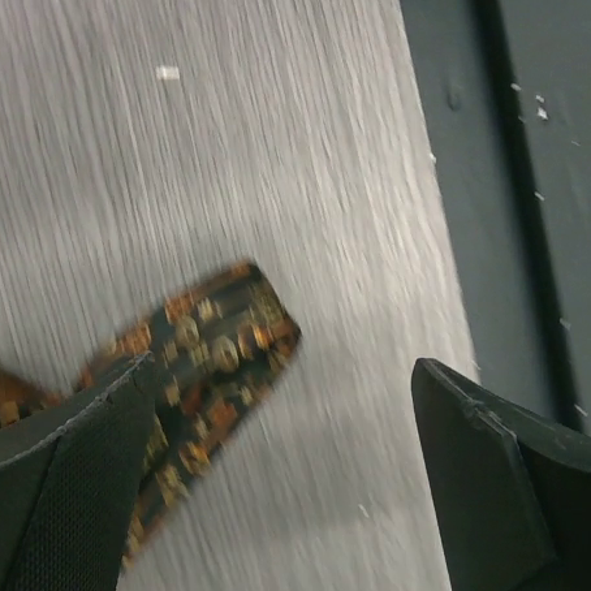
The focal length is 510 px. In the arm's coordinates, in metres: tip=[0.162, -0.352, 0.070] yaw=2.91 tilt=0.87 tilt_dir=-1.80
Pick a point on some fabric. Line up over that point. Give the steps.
Fabric: pixel (220, 340)
Spot straight below the gripper: (291, 352)
Gap right in the picture ≈ -0.024 m
Gap up in the picture ≈ 0.006 m
Picture right, in the arm's axes = (cos(yaw), sin(yaw)) = (cos(2.91), sin(2.91)) = (-0.973, 0.230)
Picture up, in the arm's axes = (-sin(yaw), cos(yaw)) = (-0.230, -0.973)
Move = gap right · picture right + gap up · picture up = -0.024 · (-0.973, 0.230) + 0.006 · (-0.230, -0.973) = (0.022, -0.011) m
New position = tip + move = (0.162, -0.352) + (0.022, -0.011) = (0.184, -0.363) m
Length of the move = √(0.022² + (-0.011)²) = 0.025 m
Lined up before the move (within 0.02 m)? 0.025 ≥ 0.02, so no
